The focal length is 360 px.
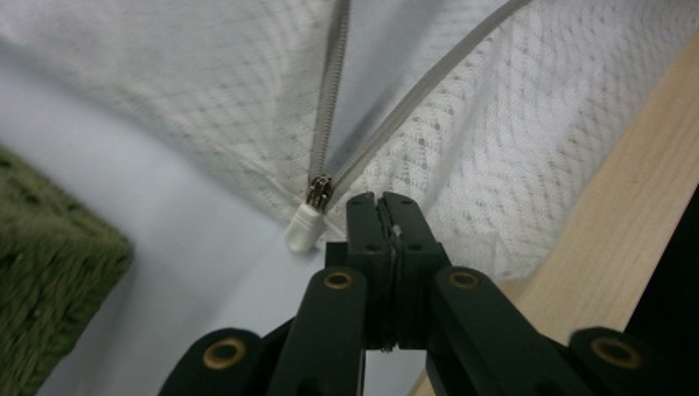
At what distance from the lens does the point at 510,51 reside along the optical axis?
0.423 feet

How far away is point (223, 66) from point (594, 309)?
17.1 cm

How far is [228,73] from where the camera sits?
133 millimetres

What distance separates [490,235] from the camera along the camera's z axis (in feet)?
0.372

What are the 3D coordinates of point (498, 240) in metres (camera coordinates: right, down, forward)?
(0.048, 0.014, 0.114)

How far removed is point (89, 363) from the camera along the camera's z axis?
0.428ft

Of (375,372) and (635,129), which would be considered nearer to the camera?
(375,372)

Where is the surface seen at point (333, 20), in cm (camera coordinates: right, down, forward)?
(-0.5, -6.8, 13.8)

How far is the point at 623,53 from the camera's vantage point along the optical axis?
130 mm

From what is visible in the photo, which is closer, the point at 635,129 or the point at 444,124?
the point at 444,124

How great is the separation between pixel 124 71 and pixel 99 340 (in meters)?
0.103

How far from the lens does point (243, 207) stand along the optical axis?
13.7cm

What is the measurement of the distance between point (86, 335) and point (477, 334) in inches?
5.69

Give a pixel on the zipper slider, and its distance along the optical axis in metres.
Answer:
(319, 192), 0.117 metres

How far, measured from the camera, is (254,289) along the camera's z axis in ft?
0.439

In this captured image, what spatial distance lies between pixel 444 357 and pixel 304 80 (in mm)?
104

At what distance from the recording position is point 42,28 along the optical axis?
0.483 ft
